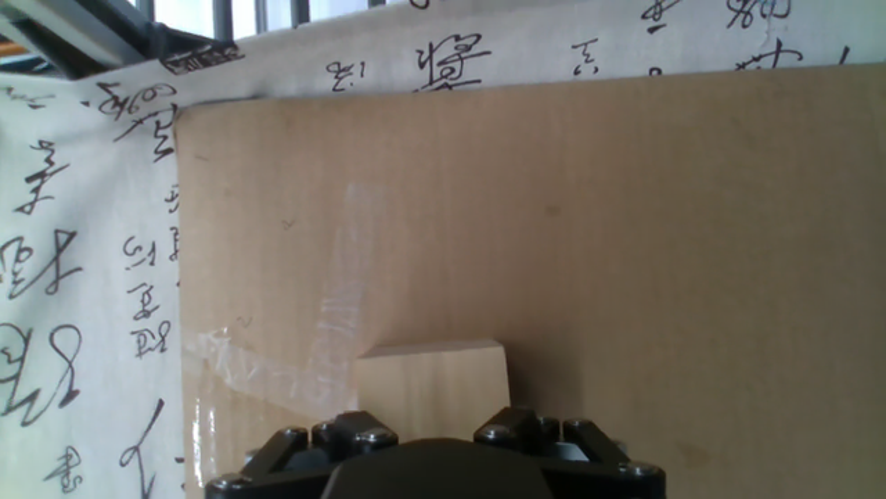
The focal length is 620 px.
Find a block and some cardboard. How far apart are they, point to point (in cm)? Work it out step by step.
Block: pixel (432, 377), depth ≈ 20.5 cm
Cardboard: pixel (625, 250), depth ≈ 30.3 cm
Difference across the image ≈ 10.0 cm
Depth difference = 30.3 - 20.5 = 9.8 cm
Distance = sqrt(difference across the image^2 + depth difference^2) = sqrt(10.0^2 + 9.8^2) = 14.0 cm
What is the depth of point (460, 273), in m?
0.300
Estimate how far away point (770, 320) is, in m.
0.300
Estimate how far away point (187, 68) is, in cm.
27.5
